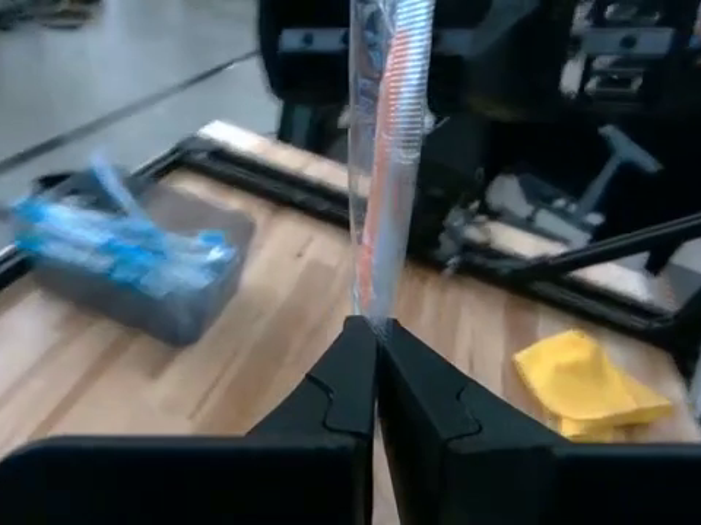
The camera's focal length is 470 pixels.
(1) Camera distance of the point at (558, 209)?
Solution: Close to 80.9 in.
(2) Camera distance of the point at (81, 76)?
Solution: Close to 115.6 in.
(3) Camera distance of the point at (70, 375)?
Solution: Close to 15.5 in.
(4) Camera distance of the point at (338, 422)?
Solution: Close to 2.5 in.
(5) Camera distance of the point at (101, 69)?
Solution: Close to 122.1 in.
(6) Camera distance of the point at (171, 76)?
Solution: Close to 130.1 in.
